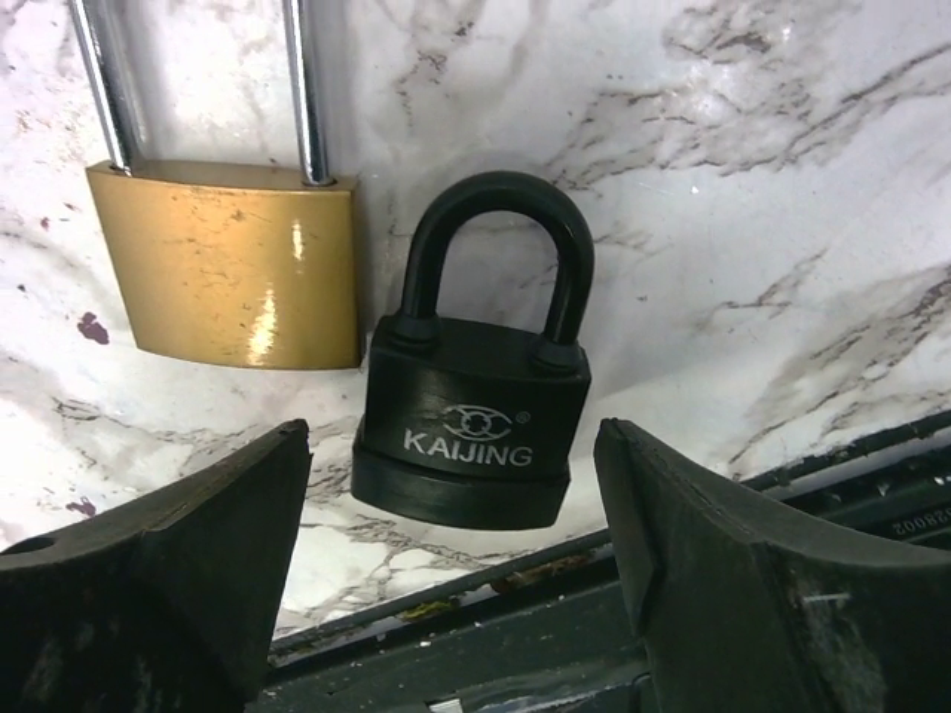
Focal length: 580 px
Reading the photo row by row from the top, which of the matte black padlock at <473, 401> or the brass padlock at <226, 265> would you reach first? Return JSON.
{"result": "the brass padlock"}
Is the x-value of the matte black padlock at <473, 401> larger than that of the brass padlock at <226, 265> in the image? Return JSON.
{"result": "yes"}
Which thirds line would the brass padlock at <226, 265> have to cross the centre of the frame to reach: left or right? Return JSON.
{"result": "right"}
